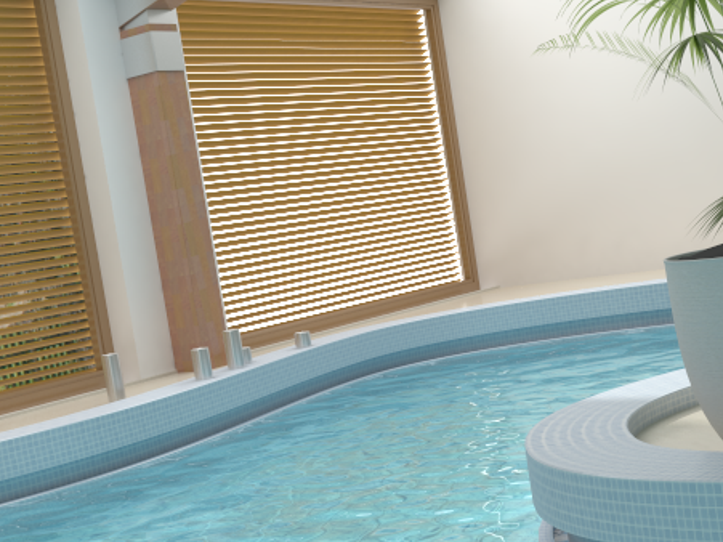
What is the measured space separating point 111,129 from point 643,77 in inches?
218

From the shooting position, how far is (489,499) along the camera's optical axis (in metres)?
5.66

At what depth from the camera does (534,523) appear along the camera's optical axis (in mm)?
5136

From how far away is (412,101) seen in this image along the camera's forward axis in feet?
47.8

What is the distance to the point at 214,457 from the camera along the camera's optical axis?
782 cm

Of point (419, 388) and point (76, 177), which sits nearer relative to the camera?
point (419, 388)

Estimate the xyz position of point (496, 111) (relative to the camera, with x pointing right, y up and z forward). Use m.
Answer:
(1.34, 1.58, 14.39)

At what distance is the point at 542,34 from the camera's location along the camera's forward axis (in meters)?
14.0

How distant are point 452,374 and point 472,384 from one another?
2.28 ft

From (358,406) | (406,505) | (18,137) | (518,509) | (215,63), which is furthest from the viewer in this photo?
(215,63)

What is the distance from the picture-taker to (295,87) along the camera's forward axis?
12.9 m

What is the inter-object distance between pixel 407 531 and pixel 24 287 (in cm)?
546

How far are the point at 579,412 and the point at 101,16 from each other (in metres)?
6.10

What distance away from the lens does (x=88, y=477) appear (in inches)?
306

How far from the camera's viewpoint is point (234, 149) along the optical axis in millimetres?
12104

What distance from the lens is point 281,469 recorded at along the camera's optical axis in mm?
7122

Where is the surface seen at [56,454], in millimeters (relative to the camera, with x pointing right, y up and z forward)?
(-1632, -982, 7504)

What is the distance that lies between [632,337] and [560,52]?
4.23m

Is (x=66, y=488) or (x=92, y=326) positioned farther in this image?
(x=92, y=326)

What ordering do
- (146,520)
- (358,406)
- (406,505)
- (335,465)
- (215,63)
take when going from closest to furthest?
(406,505), (146,520), (335,465), (358,406), (215,63)

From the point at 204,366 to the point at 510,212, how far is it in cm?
622

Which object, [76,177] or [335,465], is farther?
[76,177]

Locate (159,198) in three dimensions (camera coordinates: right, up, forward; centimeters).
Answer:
(-148, 53, 1040)
